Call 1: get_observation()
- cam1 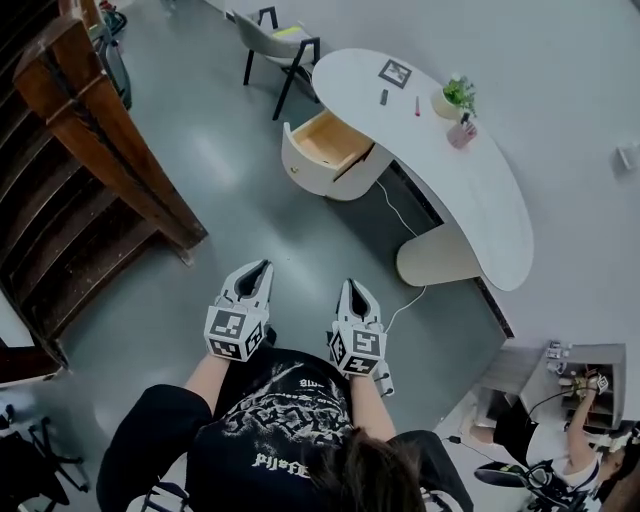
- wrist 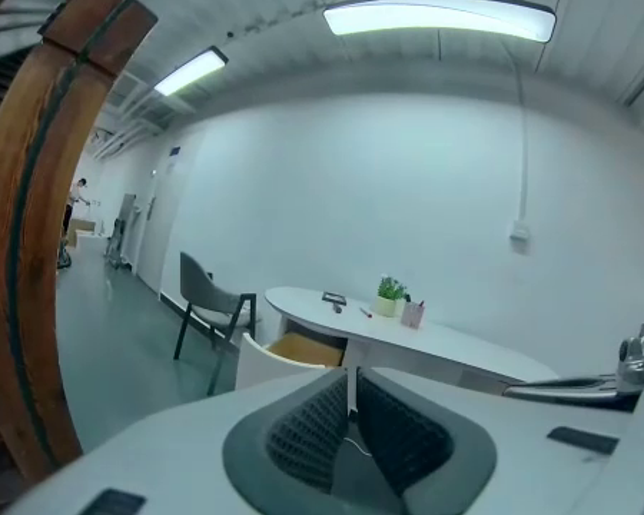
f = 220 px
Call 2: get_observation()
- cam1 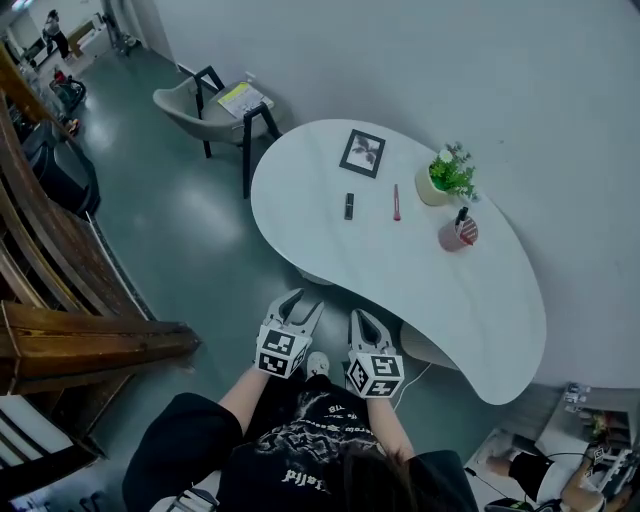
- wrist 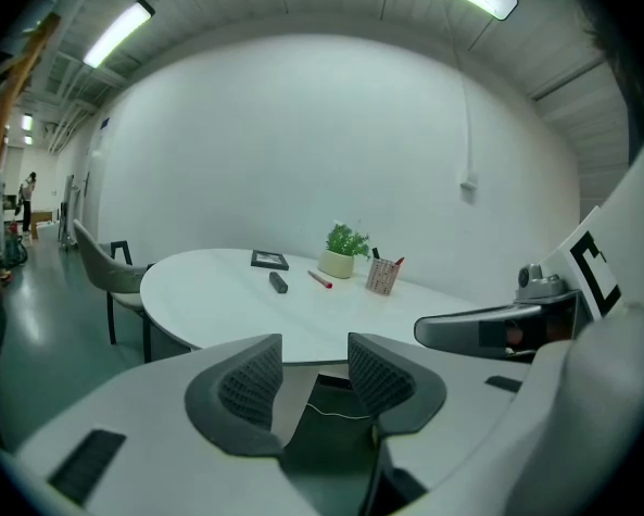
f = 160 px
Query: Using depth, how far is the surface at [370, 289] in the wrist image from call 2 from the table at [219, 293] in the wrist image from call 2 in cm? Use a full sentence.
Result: A string stretched from the surface at [370, 289] in the wrist image from call 2 to the table at [219, 293] in the wrist image from call 2 would measure 43 centimetres.
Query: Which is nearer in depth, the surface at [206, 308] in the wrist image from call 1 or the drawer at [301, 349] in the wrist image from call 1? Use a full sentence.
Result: Between the surface at [206, 308] in the wrist image from call 1 and the drawer at [301, 349] in the wrist image from call 1, the one that comes first in depth is the drawer at [301, 349] in the wrist image from call 1.
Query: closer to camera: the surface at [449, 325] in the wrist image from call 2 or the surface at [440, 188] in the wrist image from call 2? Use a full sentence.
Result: Between the surface at [440, 188] in the wrist image from call 2 and the surface at [449, 325] in the wrist image from call 2, the nearer to the camera turns out to be the surface at [449, 325] in the wrist image from call 2.
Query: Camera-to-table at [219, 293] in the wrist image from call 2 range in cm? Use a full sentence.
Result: The z-distance from the camera to the table at [219, 293] in the wrist image from call 2 is 28 centimetres.
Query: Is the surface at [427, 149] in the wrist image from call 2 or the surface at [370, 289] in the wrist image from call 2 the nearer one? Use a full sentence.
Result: Measured from the camera, the closer of the surface at [427, 149] in the wrist image from call 2 and the surface at [370, 289] in the wrist image from call 2 is the surface at [370, 289] in the wrist image from call 2.
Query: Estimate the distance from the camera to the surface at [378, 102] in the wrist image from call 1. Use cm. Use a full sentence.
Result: The camera depth at the surface at [378, 102] in the wrist image from call 1 is 137 centimetres.
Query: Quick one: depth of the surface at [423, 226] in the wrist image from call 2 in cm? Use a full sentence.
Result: The camera is separated from the surface at [423, 226] in the wrist image from call 2 by 74 centimetres.
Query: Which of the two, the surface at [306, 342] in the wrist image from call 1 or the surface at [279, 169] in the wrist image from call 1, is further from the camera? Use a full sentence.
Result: When the surface at [306, 342] in the wrist image from call 1 and the surface at [279, 169] in the wrist image from call 1 are compared by camera distance, the farther is the surface at [279, 169] in the wrist image from call 1.
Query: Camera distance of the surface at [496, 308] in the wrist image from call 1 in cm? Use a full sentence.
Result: As far as I can tell, the surface at [496, 308] in the wrist image from call 1 is 90 centimetres from the camera.
